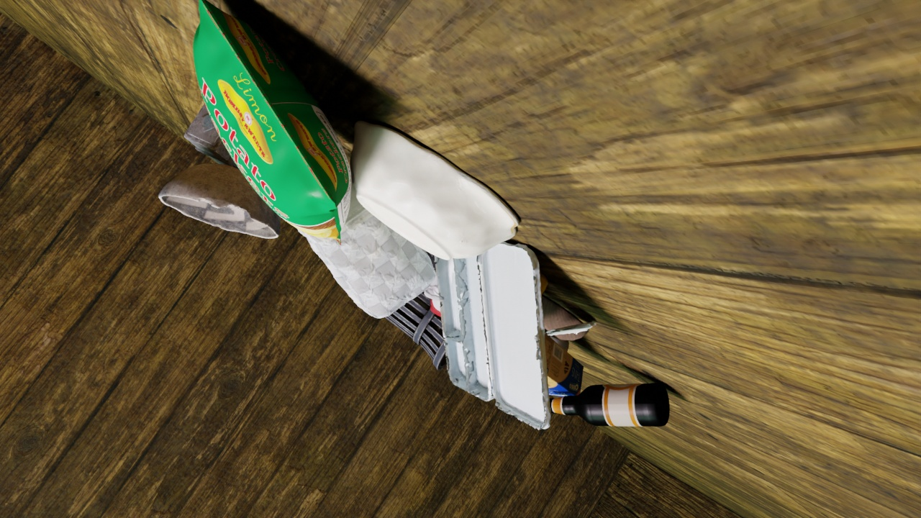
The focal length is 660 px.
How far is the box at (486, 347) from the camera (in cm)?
74.6
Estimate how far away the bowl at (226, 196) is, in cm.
99.4
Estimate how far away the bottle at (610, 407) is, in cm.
95.7
